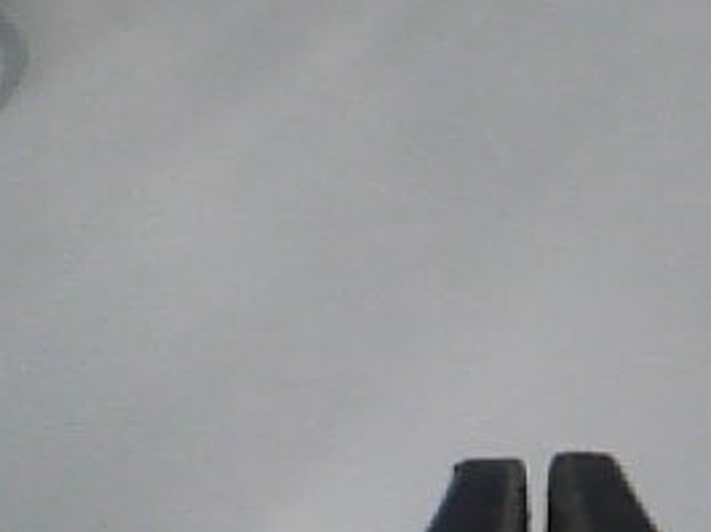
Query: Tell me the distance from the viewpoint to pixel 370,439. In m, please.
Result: 1.34
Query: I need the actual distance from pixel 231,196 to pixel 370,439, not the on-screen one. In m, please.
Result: 0.47
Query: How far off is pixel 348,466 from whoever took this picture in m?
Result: 1.32
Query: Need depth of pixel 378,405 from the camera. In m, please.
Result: 1.38
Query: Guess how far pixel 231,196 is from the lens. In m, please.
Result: 1.69
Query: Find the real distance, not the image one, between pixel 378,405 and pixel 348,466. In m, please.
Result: 0.09
